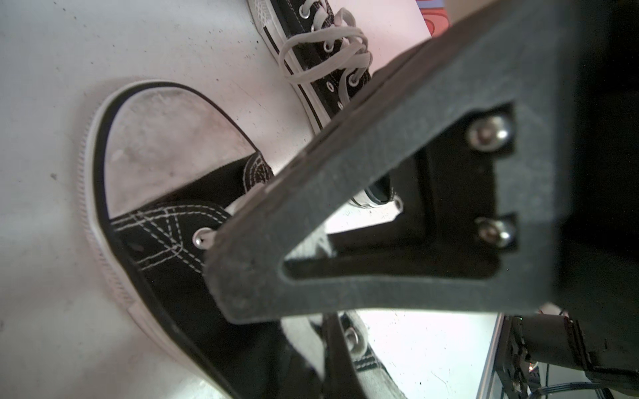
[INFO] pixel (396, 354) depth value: 20.0cm
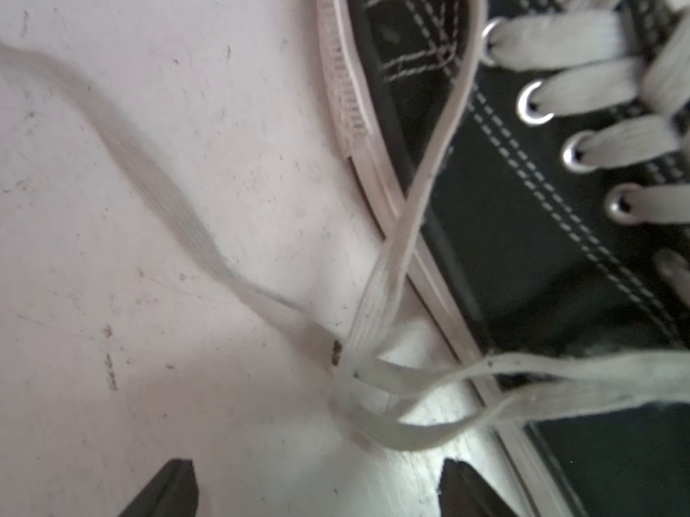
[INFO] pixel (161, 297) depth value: 11.2cm
